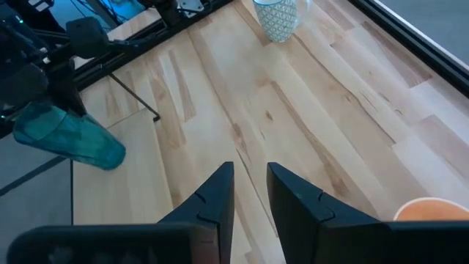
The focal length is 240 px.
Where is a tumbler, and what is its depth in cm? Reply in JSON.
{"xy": [69, 137], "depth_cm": 36.1}
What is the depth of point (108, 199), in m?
0.441
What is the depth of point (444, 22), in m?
1.363
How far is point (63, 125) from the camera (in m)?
0.347
